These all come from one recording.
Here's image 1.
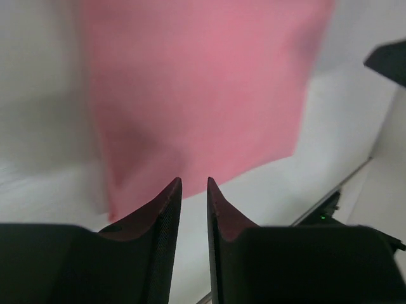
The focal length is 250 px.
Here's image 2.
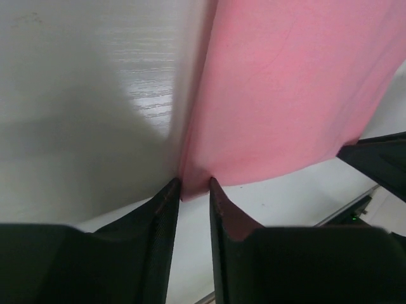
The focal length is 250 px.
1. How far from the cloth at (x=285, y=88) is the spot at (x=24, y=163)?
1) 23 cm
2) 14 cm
2) 14 cm
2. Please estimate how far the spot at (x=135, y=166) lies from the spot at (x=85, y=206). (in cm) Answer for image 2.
3 cm
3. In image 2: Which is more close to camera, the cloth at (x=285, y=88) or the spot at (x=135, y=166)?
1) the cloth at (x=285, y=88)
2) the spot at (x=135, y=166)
2) the spot at (x=135, y=166)
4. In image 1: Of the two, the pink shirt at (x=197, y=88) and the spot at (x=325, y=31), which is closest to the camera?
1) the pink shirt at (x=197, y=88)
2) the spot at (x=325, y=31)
1) the pink shirt at (x=197, y=88)
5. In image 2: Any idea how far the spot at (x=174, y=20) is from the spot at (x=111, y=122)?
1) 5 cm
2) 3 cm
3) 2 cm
1) 5 cm
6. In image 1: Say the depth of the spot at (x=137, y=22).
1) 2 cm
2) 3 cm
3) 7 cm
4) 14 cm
4) 14 cm
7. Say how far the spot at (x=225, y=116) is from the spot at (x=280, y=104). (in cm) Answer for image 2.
5 cm
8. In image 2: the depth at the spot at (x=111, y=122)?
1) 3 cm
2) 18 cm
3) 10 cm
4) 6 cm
3) 10 cm
